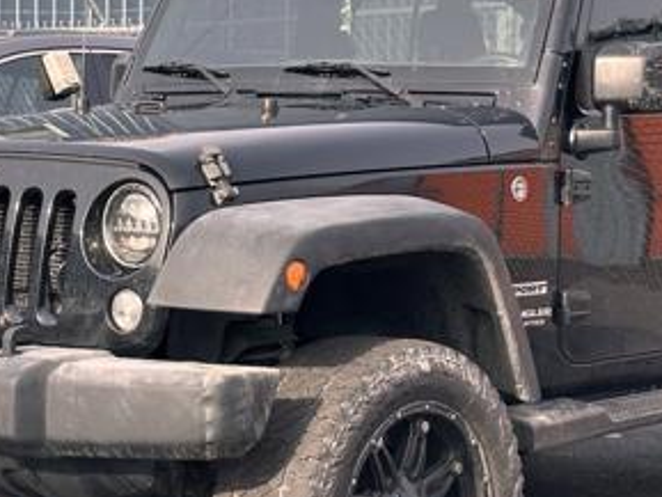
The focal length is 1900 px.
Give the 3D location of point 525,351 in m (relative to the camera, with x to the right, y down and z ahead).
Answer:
(0.52, 0.28, 5.09)

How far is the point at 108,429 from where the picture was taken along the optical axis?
4.26 m

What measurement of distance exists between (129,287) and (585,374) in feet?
5.43

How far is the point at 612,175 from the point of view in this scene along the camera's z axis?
220 inches

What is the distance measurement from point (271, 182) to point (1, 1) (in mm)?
15286

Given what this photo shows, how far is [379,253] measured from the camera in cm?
454

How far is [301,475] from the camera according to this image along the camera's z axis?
14.5 feet

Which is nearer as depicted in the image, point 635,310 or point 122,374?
point 122,374

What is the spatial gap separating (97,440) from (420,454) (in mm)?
911

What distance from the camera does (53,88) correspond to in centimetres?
620

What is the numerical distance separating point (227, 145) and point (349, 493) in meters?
0.90

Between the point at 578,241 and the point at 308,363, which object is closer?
the point at 308,363

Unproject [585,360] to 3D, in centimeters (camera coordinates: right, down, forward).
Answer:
(74, 33, 553)

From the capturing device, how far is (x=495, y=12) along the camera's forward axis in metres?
5.57

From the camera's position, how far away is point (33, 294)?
456 centimetres

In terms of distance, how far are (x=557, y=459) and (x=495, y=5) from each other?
2.94 m

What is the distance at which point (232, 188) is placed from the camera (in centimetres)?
455

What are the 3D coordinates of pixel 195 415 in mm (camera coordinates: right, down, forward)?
(-297, 367, 4173)

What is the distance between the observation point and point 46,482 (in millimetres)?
4577

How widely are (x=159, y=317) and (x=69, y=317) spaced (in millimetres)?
231
